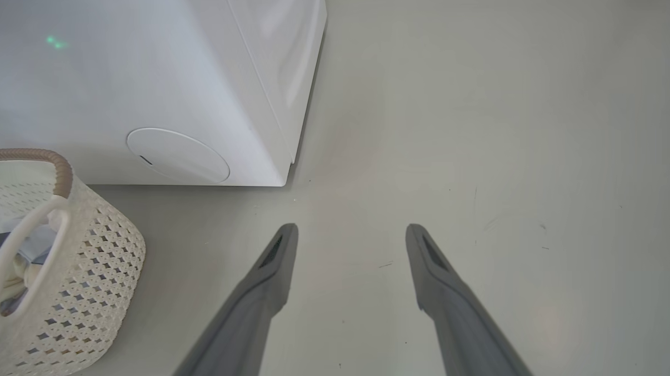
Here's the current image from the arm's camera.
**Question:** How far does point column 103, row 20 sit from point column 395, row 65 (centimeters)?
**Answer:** 39.6 cm.

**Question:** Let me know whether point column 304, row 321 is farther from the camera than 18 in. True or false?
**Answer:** False.

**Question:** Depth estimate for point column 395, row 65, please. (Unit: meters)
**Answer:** 0.462 m.

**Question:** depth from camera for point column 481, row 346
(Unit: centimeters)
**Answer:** 5.8 cm.

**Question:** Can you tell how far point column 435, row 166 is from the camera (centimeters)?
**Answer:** 34.9 cm.

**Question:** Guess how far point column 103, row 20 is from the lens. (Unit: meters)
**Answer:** 0.169 m.

